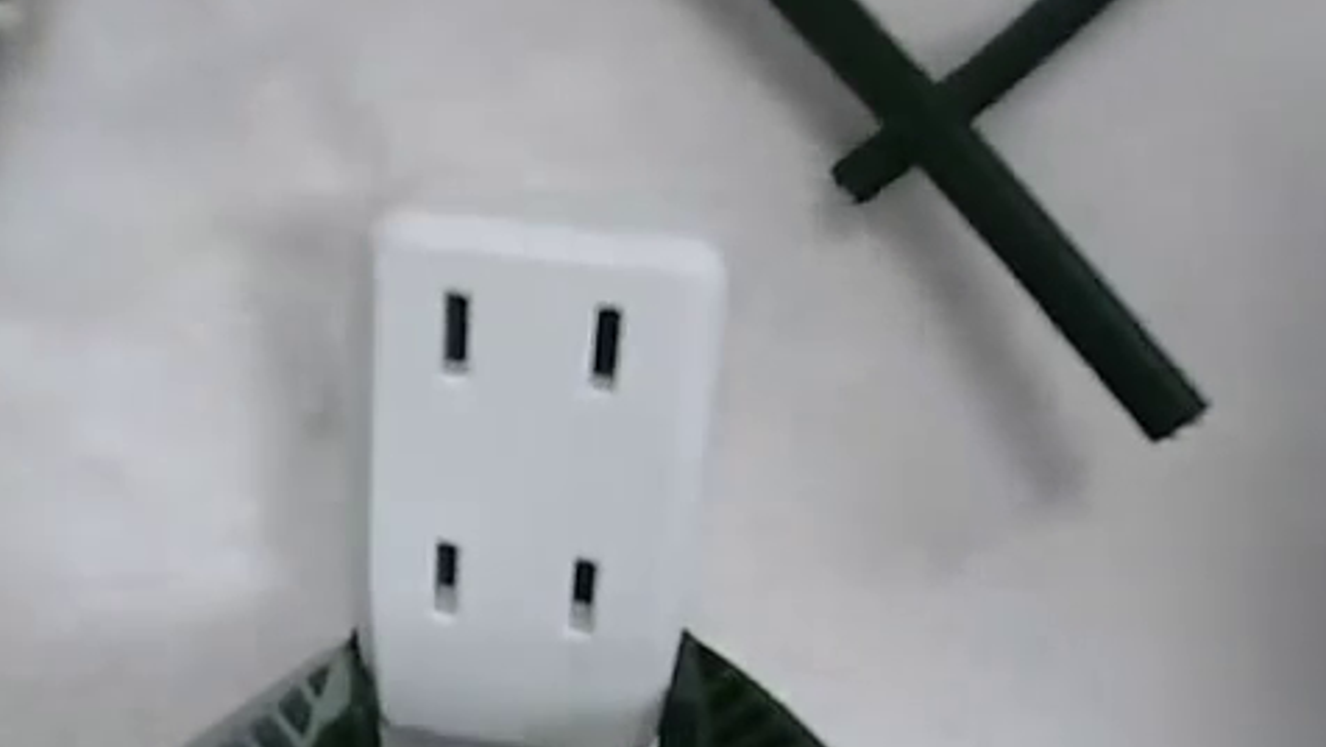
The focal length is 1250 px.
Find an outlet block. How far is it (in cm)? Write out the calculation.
Location: (544, 458)
Endpoints: (365, 473), (697, 507)
Span in pixels = √((697 − 365)² + (507 − 473)²) = 334 px
Actual span ≈ 2.7 cm
Distance = focal length × actual span / span in pixels = 1250 × 2.7 / 334 = 10.1 cm
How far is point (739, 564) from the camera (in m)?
0.128
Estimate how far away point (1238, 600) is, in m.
0.126
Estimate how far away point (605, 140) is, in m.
0.115
